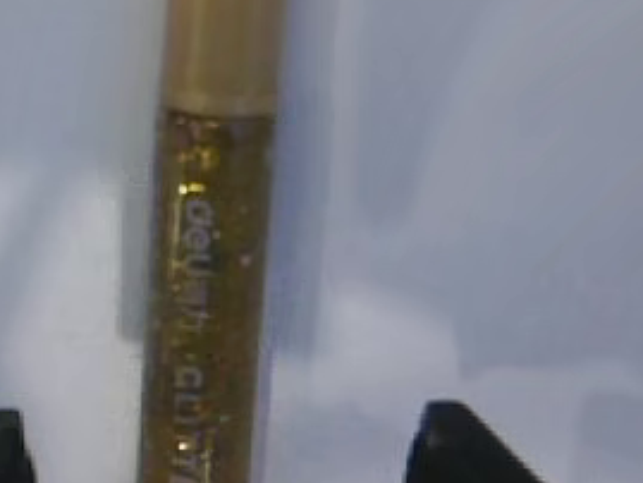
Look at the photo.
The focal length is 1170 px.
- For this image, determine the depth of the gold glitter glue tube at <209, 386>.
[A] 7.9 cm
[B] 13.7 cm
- B
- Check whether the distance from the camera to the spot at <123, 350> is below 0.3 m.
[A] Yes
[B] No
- A
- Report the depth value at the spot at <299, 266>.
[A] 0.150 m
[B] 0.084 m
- A
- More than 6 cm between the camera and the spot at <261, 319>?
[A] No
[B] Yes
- B
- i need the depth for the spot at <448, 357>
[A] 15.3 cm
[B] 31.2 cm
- A
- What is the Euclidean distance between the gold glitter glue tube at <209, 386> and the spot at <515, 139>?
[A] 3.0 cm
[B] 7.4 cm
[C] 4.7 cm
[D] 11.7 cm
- C
